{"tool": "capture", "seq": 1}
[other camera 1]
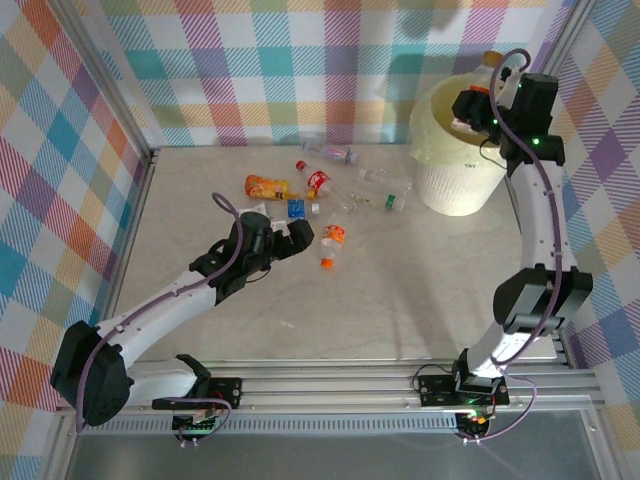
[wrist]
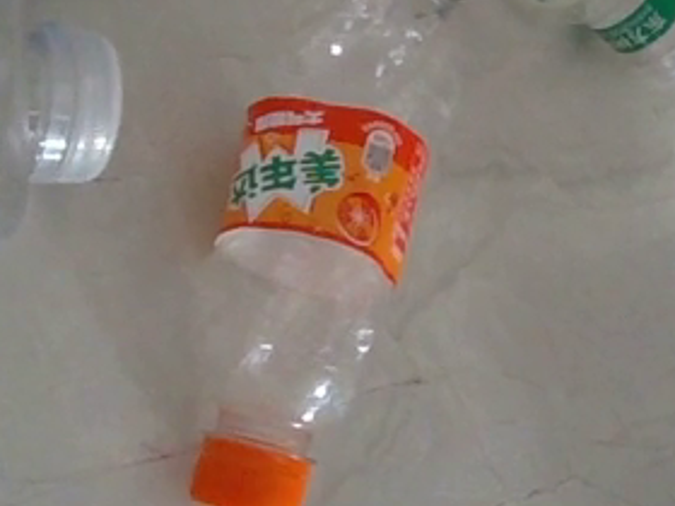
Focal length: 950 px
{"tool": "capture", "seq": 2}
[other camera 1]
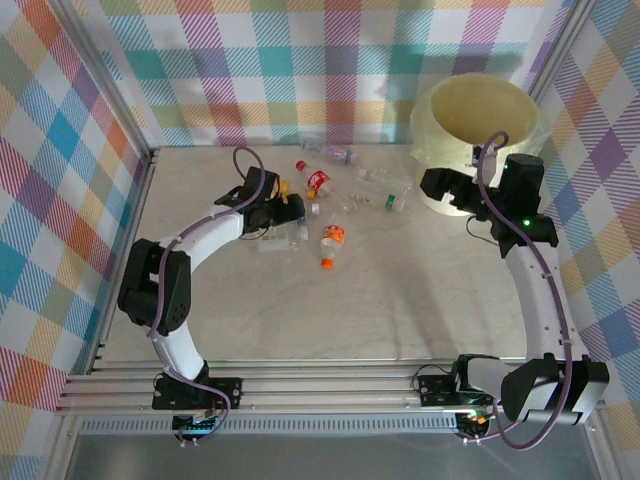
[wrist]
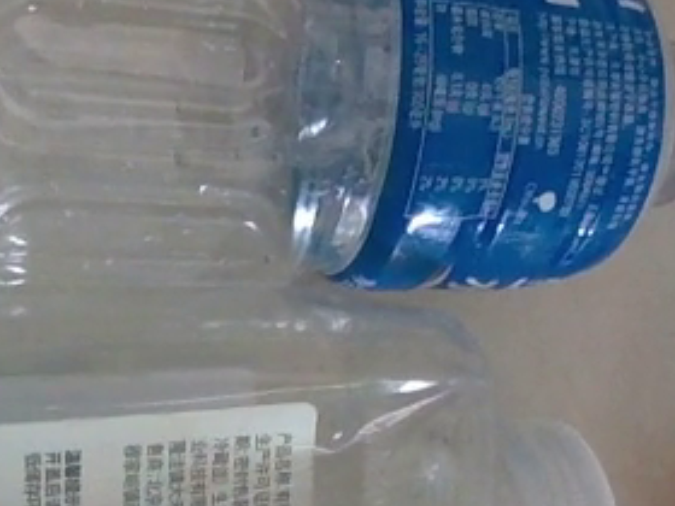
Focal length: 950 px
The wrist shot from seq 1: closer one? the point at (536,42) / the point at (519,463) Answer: The point at (519,463).
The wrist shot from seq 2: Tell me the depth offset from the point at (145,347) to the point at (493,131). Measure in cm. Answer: -4.5 cm.
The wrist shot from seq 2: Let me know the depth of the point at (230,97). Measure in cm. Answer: 13.2 cm.
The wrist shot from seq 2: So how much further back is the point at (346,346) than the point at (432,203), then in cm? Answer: 5.7 cm.
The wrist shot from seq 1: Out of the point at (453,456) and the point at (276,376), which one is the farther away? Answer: The point at (453,456).
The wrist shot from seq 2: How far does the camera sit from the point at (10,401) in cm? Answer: 12.6 cm.
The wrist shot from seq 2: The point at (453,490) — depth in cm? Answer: 19.6 cm.
